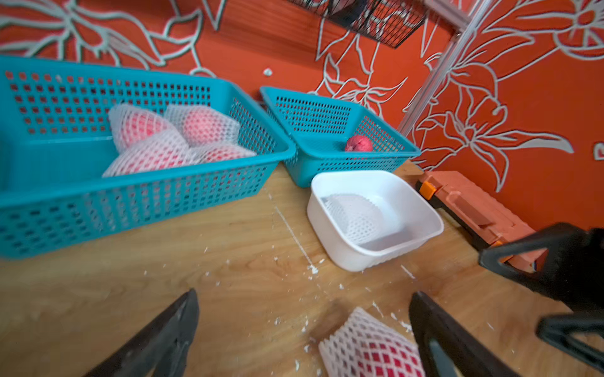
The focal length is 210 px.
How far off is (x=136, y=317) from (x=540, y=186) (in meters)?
0.851

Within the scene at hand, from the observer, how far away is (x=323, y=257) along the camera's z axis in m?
0.328

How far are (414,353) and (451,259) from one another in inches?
11.63

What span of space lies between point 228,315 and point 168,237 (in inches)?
4.87

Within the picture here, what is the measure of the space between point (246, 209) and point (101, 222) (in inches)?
6.80

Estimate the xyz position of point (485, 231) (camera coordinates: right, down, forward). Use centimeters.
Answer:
(39.1, 10.0, 46.0)

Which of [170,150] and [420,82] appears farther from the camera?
[420,82]

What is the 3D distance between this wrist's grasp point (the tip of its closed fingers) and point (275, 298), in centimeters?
18.8

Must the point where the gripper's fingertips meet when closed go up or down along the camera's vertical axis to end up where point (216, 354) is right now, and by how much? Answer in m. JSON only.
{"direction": "down", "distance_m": 0.105}

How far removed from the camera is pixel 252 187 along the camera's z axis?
34.6cm

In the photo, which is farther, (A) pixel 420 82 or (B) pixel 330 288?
(A) pixel 420 82

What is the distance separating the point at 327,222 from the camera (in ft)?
1.022

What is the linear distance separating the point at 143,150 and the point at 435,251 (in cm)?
51.5

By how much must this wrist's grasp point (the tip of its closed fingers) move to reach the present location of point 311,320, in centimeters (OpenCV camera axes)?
(0.7, 10.6, 16.0)

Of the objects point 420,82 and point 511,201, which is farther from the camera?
point 420,82

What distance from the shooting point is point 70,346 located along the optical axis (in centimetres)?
17.8

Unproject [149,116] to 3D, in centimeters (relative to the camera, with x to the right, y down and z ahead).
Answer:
(-23.1, -9.2, 31.2)

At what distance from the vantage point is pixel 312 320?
255mm

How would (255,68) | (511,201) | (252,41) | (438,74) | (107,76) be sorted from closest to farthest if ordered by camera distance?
(107,76) < (252,41) < (255,68) < (511,201) < (438,74)

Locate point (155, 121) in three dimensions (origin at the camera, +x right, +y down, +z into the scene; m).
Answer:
(-0.220, -0.084, 0.310)

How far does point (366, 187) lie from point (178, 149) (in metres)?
0.356

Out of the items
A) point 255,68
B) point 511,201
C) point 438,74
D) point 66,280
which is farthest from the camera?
point 438,74

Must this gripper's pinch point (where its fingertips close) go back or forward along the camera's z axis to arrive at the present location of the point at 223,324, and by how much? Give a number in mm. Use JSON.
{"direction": "forward", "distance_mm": 129}

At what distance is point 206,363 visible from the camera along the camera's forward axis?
19.7 centimetres

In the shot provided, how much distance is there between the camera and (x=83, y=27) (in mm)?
335

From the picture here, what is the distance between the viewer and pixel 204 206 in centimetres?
31.1

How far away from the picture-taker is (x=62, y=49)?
1.114 ft
